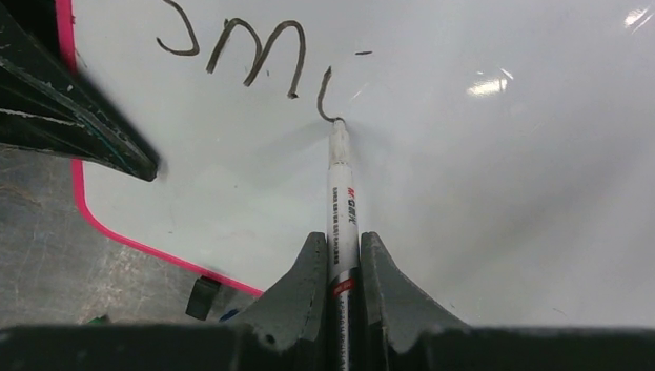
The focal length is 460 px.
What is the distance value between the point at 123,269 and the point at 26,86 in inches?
5.39

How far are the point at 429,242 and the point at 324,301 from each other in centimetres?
14.0

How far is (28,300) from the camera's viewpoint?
0.288 m

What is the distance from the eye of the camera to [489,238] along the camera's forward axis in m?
0.207

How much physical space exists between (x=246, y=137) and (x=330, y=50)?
0.059 metres

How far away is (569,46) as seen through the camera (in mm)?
146

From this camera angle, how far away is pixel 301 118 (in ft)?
0.624

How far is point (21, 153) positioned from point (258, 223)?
0.566 ft

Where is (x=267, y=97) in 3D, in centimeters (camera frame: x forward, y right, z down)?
(18.7, -2.4, -3.6)

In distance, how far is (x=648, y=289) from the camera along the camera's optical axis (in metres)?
0.205

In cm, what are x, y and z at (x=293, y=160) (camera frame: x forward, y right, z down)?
(20.6, -1.5, -1.1)

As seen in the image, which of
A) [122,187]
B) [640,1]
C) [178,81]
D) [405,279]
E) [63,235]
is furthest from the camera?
[63,235]

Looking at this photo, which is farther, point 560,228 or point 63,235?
point 63,235

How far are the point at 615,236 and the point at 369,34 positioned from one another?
138mm

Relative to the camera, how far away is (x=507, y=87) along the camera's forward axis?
0.160m

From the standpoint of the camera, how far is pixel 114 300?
292mm

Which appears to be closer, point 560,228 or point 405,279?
point 405,279

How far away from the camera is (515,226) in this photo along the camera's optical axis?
19.9 cm

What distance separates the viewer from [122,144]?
0.687 feet

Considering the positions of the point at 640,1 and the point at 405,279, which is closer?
the point at 405,279

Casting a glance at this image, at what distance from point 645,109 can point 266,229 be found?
0.577 ft

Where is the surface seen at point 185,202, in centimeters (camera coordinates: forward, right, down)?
(24.2, -7.4, 0.9)

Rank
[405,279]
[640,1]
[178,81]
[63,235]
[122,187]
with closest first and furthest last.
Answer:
[405,279], [640,1], [178,81], [122,187], [63,235]
